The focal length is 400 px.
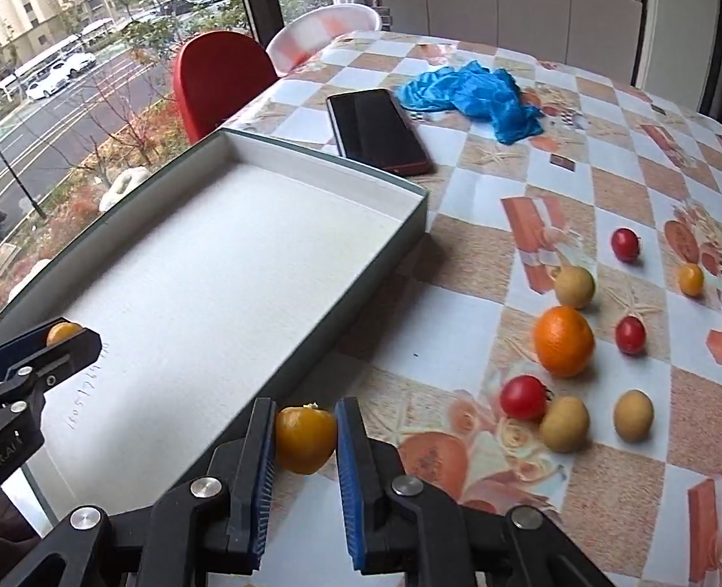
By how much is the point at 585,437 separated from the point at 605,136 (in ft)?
1.14

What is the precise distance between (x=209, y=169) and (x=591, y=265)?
0.33 metres

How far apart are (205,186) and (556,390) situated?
31.7 cm

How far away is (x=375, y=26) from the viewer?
3.286ft

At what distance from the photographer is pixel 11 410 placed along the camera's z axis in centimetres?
9.6

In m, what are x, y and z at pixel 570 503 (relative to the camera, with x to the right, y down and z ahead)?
(0.111, 0.102, 0.161)

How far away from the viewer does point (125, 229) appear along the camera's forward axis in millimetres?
288

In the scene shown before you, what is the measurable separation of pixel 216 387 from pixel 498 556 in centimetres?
18.3

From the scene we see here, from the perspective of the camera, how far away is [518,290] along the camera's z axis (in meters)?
0.24

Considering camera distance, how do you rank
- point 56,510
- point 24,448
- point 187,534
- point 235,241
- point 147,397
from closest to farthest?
point 187,534
point 24,448
point 56,510
point 147,397
point 235,241

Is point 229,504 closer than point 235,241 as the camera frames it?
Yes

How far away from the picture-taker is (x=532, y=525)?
64mm

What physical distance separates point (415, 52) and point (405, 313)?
0.47 metres

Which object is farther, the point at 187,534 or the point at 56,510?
the point at 56,510

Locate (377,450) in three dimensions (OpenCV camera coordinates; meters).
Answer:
(0.005, 0.039, 0.095)

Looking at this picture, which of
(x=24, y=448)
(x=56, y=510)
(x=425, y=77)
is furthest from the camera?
(x=425, y=77)

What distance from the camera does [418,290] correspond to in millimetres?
249

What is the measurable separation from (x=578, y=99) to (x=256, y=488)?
54.7 centimetres

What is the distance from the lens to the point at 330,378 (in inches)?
8.43

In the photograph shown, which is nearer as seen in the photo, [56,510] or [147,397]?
[56,510]

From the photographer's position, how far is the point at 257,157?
0.33 m

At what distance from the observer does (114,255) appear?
0.28 meters

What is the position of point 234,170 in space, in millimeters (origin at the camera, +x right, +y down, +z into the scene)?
(-113, -115, 341)
